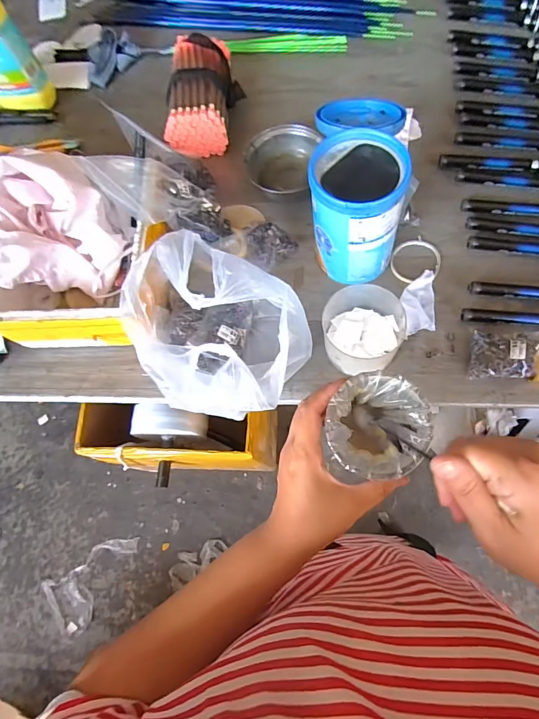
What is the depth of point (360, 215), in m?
0.507
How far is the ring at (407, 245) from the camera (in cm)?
63.8
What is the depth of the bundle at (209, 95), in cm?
72.3
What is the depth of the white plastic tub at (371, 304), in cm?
56.8
